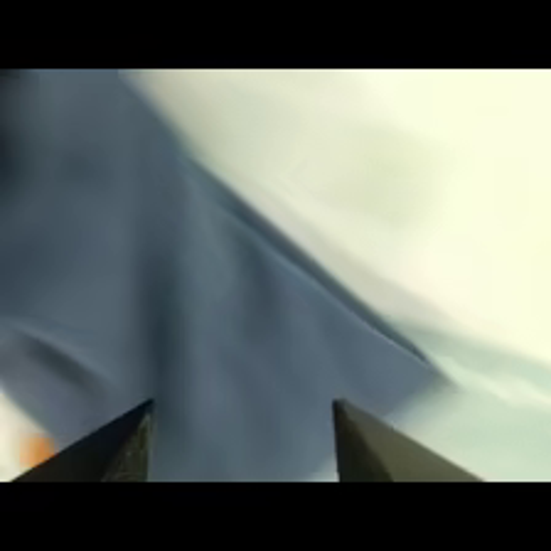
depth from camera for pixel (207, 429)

11.6 inches

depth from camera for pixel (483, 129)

8.8 inches

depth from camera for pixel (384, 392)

10.7 inches

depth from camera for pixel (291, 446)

11.4 inches

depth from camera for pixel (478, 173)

9.1 inches

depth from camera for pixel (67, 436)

12.1 inches

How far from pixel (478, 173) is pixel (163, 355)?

6.5 inches

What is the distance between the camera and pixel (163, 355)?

11.1 inches

